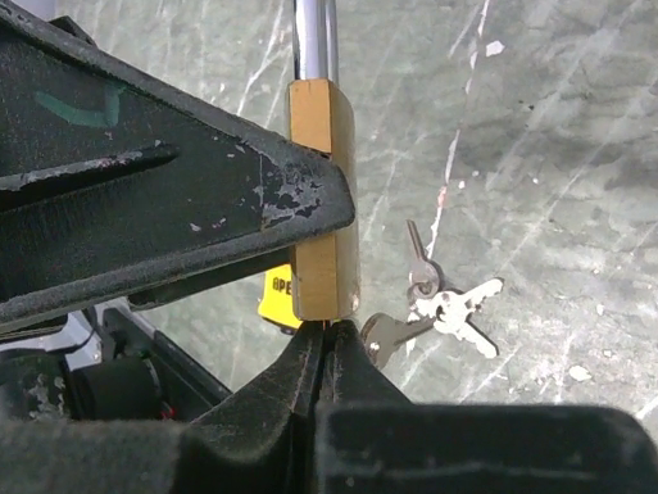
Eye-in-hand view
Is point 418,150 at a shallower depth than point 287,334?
yes

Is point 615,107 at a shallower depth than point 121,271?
no

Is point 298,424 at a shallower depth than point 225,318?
yes

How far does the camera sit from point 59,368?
The camera is 41.5 cm from point 59,368.

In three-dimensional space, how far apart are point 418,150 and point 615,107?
9.2 cm

